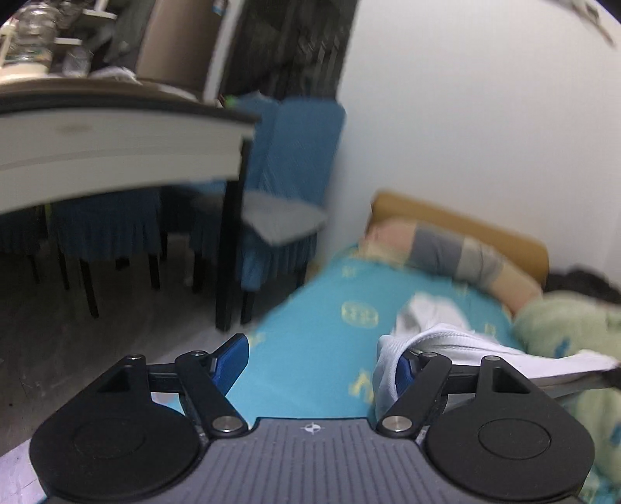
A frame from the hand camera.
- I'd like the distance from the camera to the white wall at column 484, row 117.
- I'd estimate 98.4 centimetres.
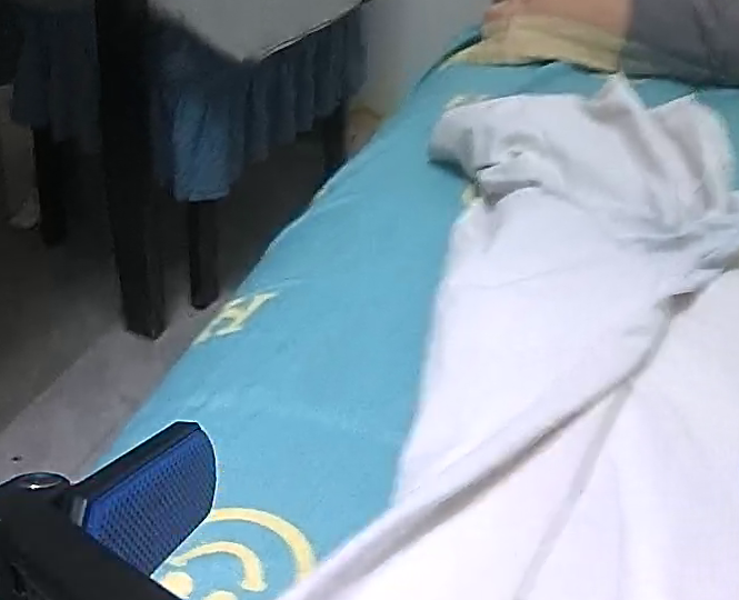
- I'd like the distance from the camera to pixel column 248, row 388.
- I'd estimate 40.2 centimetres.
